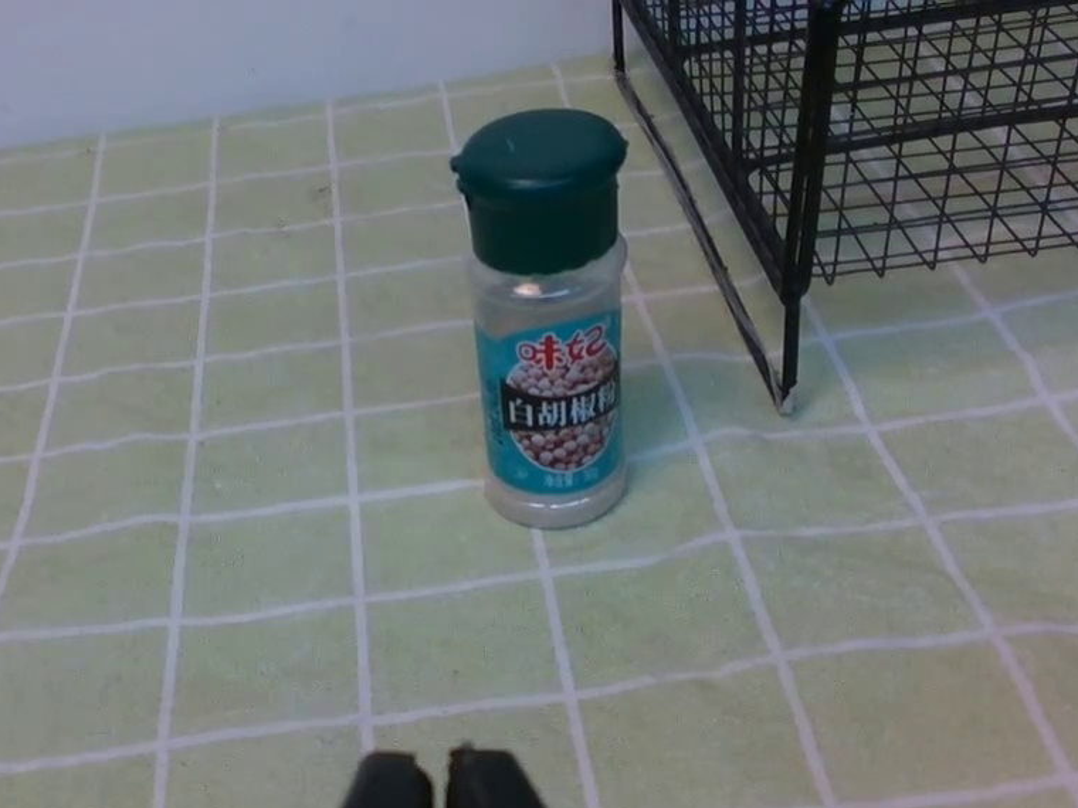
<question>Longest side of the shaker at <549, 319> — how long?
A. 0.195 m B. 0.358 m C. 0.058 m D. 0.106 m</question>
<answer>D</answer>
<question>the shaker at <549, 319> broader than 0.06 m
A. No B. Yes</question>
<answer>A</answer>
